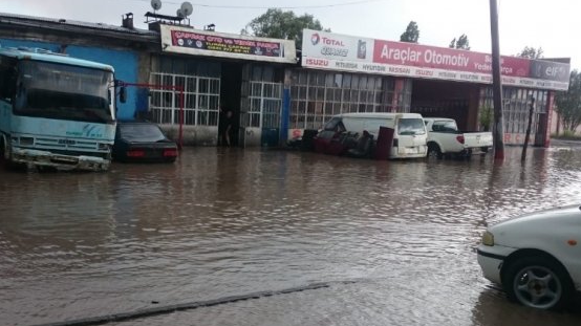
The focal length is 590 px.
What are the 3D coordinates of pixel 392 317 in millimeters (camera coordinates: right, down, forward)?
(907, 1371, 5217)

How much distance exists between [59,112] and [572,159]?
22555mm

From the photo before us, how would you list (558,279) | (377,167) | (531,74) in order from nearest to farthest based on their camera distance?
(558,279), (377,167), (531,74)

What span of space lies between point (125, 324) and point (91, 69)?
10.1 m

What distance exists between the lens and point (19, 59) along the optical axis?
42.0 feet

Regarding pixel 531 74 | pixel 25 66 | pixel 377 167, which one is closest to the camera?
pixel 25 66

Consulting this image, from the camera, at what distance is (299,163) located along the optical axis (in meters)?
19.6

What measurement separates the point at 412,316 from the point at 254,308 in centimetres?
142

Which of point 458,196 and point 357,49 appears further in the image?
point 357,49

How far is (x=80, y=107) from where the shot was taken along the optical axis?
13326mm

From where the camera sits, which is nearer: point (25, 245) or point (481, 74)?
point (25, 245)

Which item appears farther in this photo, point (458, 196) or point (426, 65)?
point (426, 65)

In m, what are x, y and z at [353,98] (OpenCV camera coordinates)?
(3.11, -3.20, 28.97)

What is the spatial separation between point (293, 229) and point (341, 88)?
20.4 m

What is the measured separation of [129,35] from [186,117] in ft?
14.4

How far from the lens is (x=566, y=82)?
35899mm

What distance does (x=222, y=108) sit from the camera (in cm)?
2729

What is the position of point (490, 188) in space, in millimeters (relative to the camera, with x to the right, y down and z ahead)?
(5071, 642, 15059)

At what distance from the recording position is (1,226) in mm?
7749

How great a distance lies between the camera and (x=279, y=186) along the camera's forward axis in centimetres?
1352

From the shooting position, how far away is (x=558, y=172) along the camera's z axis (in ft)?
66.4

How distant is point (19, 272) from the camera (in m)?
5.84

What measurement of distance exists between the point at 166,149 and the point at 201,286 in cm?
1151
